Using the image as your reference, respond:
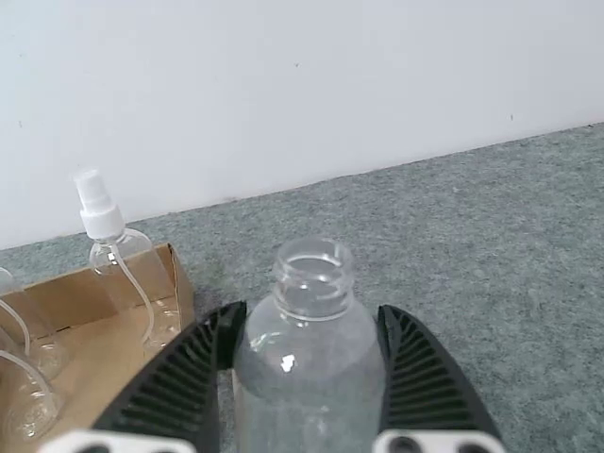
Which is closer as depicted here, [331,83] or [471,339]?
[471,339]

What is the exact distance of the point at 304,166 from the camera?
1.584 feet

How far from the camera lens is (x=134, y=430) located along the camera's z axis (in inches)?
3.08

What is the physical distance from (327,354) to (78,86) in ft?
1.265

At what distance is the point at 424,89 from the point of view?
463mm

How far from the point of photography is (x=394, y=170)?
0.471 m

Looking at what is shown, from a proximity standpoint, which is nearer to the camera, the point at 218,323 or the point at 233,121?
the point at 218,323

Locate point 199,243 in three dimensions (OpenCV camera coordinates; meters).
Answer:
(-0.112, 0.015, 0.430)

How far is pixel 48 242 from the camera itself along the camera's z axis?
0.485 meters

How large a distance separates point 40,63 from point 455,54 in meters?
0.397

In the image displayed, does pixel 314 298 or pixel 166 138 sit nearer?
pixel 314 298

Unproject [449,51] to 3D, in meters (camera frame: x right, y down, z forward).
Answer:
(0.145, -0.184, 0.445)

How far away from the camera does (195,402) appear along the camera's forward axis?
3.56 inches

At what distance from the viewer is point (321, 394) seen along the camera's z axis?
0.376ft

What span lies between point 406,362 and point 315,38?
0.374 metres

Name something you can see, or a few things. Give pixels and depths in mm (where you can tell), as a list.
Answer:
- open-necked clear bottle (308, 348)
- white wall (302, 86): 431 mm

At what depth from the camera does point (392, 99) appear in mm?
461

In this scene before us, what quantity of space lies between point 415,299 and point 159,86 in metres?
0.302
